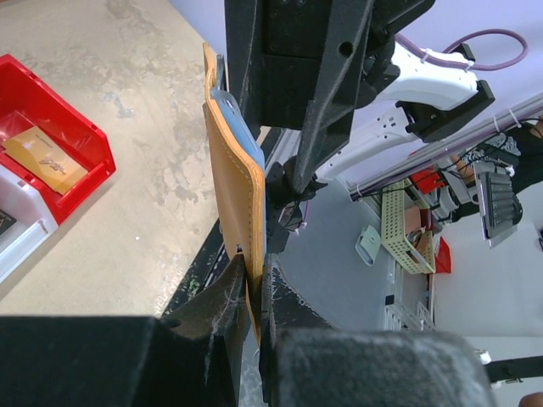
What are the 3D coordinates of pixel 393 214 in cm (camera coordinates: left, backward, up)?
(-38.0, -106.6, -2.8)

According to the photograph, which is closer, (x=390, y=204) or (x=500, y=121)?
(x=500, y=121)

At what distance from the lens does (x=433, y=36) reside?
699mm

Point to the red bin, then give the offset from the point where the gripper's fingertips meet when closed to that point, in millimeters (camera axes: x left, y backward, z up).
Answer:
(89, 136), offset (248, -302, 120)

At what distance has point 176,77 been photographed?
27.55 inches

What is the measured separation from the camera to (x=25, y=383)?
0.097ft

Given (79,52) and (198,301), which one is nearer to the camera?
(198,301)

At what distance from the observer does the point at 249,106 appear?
195 millimetres

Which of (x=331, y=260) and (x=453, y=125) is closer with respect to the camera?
(x=453, y=125)

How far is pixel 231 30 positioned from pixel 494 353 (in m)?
2.98

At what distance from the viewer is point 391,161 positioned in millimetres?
952

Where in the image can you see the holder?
[231,181]

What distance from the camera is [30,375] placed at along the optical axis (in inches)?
1.19

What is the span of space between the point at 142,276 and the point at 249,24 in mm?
418

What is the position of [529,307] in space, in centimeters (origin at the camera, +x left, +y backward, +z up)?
(-188.5, -242.8, -75.1)

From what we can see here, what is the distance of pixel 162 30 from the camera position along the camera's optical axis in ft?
2.38

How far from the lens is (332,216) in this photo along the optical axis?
907 mm

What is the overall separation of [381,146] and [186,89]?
425 millimetres

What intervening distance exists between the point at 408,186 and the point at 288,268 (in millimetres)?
661
